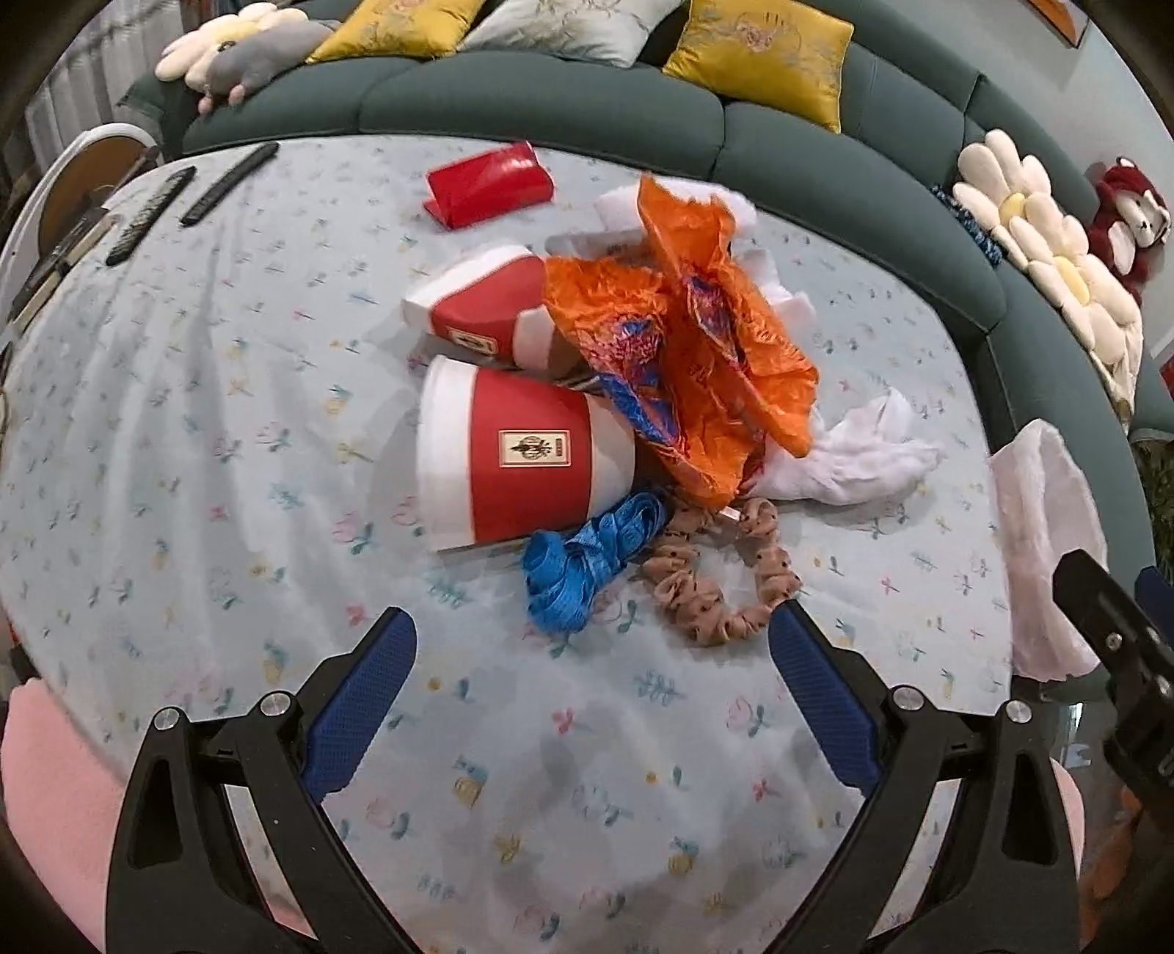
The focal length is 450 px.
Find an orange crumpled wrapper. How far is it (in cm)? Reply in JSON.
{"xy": [698, 368], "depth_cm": 20.2}
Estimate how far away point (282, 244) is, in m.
0.26
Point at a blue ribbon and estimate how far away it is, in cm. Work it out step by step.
Pixel: (580, 566)
Edges: (530, 616), (626, 496)
Apparent span = √((626 − 530)² + (616 − 496)²) = 154 px
Physical span ≈ 6.5 cm
Depth = focal length × physical span / apparent span = 450 × 6.5 / 154 = 19.0 cm
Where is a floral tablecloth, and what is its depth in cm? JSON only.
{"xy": [221, 456], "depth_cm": 18.3}
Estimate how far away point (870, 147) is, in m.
0.78
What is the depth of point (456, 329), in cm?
20.9
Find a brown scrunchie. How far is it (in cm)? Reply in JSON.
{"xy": [712, 593], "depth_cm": 18.5}
